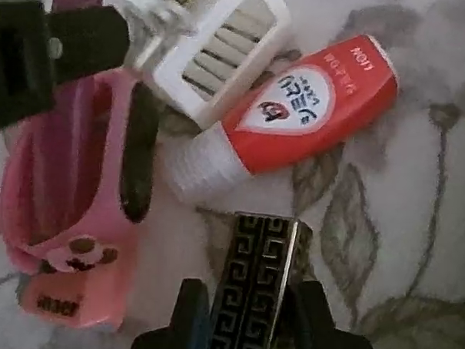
How long do you think the red tube is?
1. 1.4 in
2. 0.7 in
3. 3.0 in
=> 3
how wide would u say the red tube is
=> 1.0 in
I'd like the distance from the camera to the red tube.
1. 5.2 in
2. 3.0 in
=> 1
